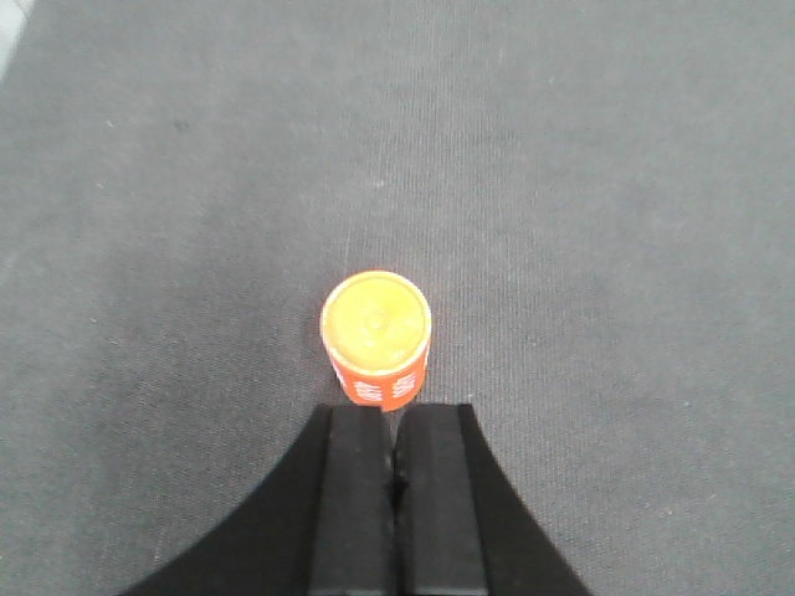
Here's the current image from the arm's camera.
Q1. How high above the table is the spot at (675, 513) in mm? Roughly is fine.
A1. 0

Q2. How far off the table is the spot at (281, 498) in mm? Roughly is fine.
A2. 227

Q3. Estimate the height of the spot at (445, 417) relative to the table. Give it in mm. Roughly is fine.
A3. 208

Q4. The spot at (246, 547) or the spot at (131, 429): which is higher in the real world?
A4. spot at (246, 547)

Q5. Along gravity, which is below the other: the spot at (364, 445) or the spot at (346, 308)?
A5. spot at (346, 308)

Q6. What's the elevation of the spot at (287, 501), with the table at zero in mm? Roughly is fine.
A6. 227

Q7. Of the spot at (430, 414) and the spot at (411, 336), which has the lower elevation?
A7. spot at (411, 336)

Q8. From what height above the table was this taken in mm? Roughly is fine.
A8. 316

